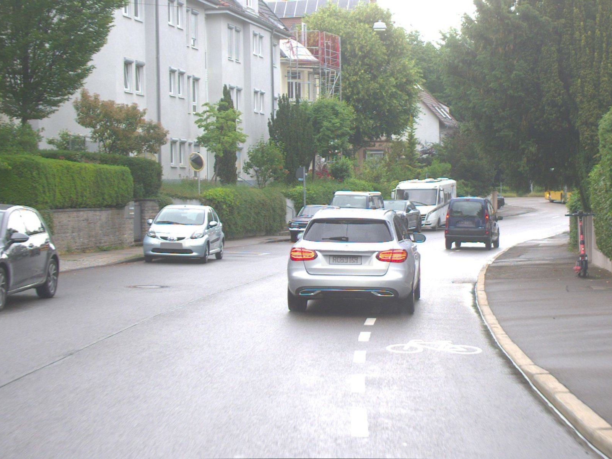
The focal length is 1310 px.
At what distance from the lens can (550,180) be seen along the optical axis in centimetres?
3548

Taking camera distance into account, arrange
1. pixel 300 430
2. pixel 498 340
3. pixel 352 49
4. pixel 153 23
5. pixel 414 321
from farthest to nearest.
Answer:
pixel 352 49 > pixel 153 23 > pixel 414 321 > pixel 498 340 > pixel 300 430

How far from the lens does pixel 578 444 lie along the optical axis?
847 cm

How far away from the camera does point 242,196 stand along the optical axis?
1928 inches

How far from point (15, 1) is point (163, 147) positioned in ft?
32.2

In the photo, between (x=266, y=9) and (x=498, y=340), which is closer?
(x=498, y=340)

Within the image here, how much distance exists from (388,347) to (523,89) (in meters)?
16.7

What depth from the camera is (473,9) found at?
32.4 m

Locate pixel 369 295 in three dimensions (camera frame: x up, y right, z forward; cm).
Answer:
(-86, 83, 1716)

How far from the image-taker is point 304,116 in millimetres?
62796

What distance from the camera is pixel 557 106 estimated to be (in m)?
29.5

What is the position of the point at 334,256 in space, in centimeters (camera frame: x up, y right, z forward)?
(-34, 36, 1698)

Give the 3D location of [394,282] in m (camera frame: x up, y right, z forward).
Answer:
(-0.68, 1.15, 16.99)

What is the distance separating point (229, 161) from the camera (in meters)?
50.9

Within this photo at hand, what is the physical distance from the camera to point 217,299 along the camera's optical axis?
19907 millimetres

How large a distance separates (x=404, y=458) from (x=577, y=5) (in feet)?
75.5

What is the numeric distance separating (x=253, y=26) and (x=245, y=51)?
1861mm

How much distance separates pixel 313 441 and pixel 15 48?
2723 cm

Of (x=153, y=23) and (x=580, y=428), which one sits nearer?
(x=580, y=428)

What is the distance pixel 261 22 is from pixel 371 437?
56313mm

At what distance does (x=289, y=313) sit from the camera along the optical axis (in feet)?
58.3

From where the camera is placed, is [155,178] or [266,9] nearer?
[155,178]

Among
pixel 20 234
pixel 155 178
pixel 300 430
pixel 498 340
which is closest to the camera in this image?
pixel 300 430
